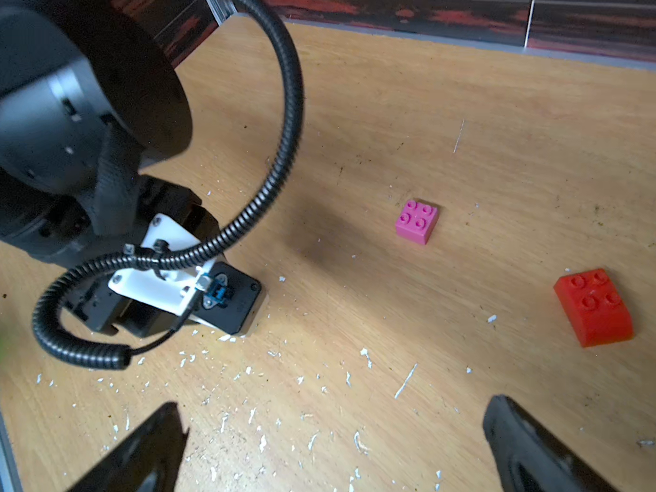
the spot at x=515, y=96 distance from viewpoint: 14.6 inches
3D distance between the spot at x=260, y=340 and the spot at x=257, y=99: 14.9 inches
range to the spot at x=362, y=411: 10.5 inches
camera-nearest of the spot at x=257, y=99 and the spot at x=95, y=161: the spot at x=95, y=161
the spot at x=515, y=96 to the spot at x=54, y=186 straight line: 17.2 inches
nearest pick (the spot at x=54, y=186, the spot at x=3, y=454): the spot at x=54, y=186
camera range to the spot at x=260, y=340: 12.8 inches
